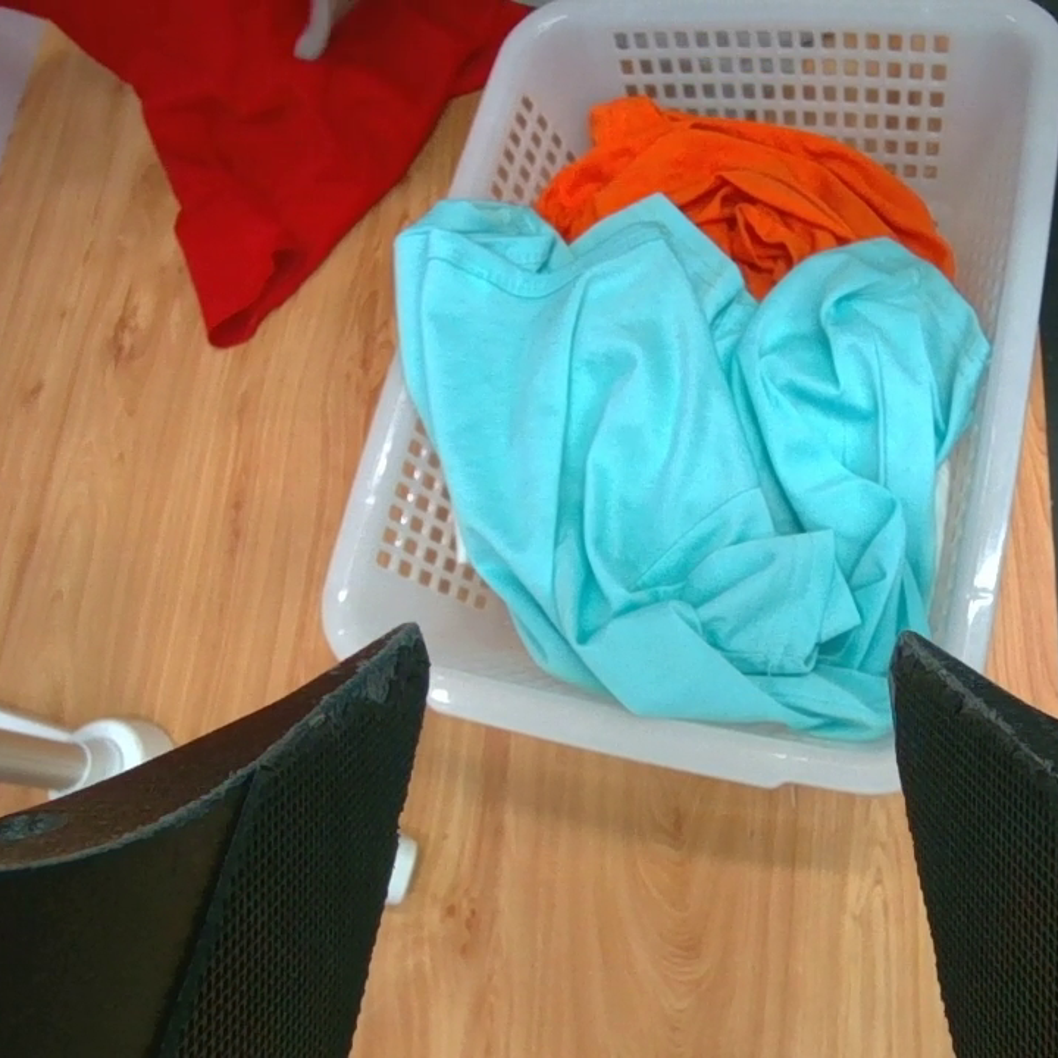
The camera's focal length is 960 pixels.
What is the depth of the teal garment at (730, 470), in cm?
40.2
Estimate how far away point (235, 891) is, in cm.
8.4
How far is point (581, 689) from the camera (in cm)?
37.7
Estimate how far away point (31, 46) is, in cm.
72.0
